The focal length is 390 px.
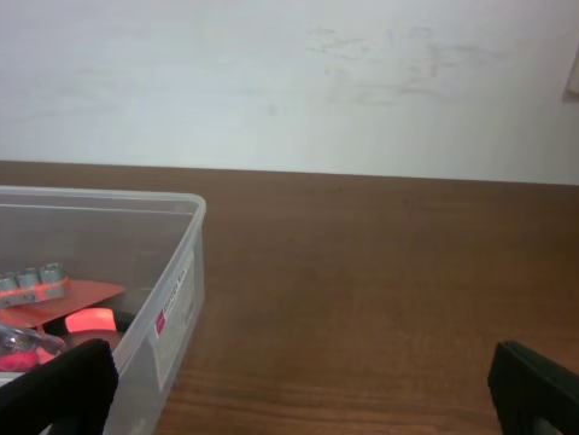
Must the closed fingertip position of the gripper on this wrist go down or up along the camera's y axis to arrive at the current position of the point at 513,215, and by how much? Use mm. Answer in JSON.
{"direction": "up", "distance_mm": 37}

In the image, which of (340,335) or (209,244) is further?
(209,244)

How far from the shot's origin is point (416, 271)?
0.403 metres

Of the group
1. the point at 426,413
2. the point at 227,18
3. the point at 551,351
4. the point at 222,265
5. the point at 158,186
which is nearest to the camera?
the point at 426,413

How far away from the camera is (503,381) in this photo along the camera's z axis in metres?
0.088

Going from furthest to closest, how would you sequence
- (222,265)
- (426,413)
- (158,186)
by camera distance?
1. (158,186)
2. (222,265)
3. (426,413)

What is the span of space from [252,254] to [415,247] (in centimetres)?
18.4

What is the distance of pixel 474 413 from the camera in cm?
26.5

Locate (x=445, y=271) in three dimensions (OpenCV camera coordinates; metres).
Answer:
(0.163, 0.056, 0.403)

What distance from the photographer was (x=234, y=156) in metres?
0.630

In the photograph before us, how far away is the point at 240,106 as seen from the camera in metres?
0.591

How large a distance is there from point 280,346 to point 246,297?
0.066m

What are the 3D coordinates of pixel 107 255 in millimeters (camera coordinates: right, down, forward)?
(-166, 35, 362)

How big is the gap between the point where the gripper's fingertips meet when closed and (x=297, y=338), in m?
0.239

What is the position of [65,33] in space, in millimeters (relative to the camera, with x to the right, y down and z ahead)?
(-317, -261, 559)

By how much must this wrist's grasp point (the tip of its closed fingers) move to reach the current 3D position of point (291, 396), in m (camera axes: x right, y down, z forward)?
(-0.001, 0.093, 0.183)

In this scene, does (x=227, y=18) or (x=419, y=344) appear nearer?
(x=419, y=344)

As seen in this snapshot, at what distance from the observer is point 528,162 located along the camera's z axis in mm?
594

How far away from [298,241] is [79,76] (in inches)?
16.62

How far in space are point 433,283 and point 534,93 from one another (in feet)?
1.182

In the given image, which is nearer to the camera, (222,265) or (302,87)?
(222,265)

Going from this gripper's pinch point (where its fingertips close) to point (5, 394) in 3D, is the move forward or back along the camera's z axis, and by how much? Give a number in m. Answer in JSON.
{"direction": "back", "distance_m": 0.028}

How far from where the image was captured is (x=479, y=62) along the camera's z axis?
0.534 meters

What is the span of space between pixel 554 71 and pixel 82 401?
2.157 feet

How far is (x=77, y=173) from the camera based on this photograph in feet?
2.020

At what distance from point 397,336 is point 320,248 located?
0.472 ft

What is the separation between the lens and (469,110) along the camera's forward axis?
566mm
